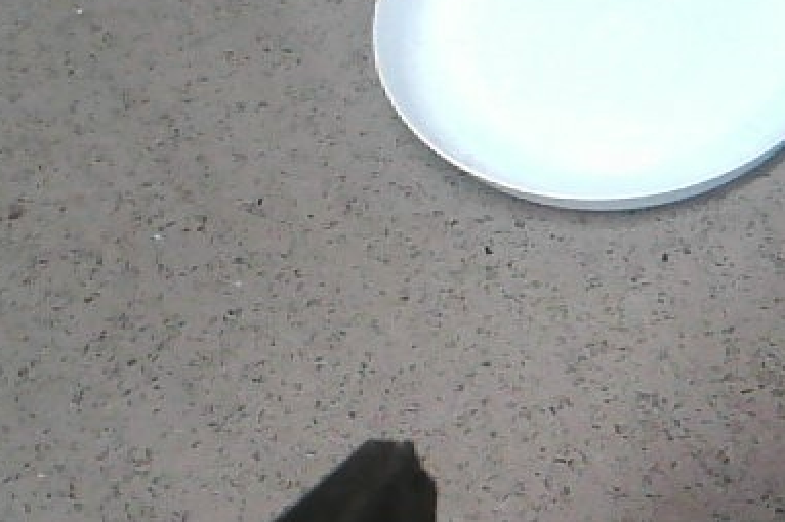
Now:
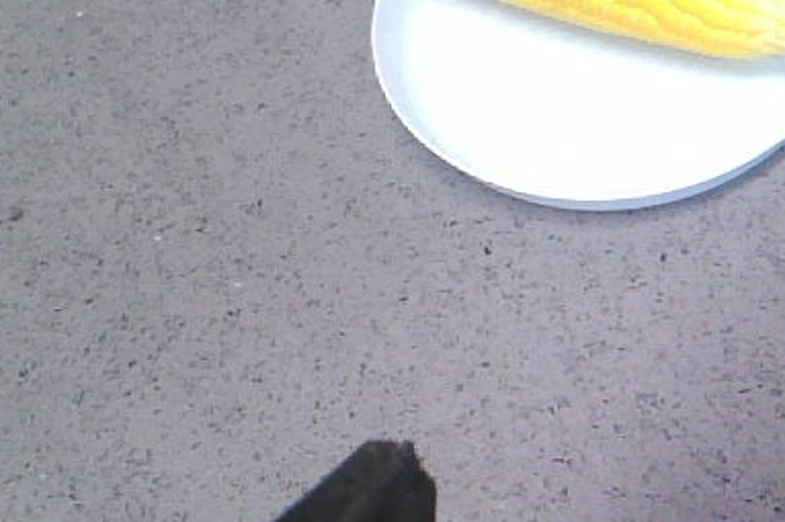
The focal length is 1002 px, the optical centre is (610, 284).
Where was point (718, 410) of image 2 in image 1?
[719, 410]
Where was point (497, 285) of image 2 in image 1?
[498, 285]
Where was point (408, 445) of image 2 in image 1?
[409, 445]
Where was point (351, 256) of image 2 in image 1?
[352, 256]
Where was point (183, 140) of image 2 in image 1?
[183, 138]
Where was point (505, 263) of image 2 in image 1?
[506, 262]
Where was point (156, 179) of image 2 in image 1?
[156, 177]
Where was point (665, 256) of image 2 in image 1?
[666, 256]
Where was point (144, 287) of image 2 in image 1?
[144, 286]
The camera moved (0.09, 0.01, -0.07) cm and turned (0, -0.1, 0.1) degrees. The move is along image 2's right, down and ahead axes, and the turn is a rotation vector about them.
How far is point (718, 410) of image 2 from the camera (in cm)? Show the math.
In image 1: (719, 410)
Lens distortion: small
Without the rotation = (719, 410) rotated by (0, 0.1, -0.1) degrees = (721, 410)
Disparity in x = 721 − 718 = 3 px, too small to triangulate
Depth ≈ 31.0 cm
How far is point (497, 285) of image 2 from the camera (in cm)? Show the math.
In image 1: (498, 285)
Lens distortion: small
Without the rotation = (498, 285) rotated by (0, 0.1, -0.1) degrees = (500, 285)
Disparity in x = 500 − 497 = 3 px, too small to triangulate
Depth ≈ 34.1 cm
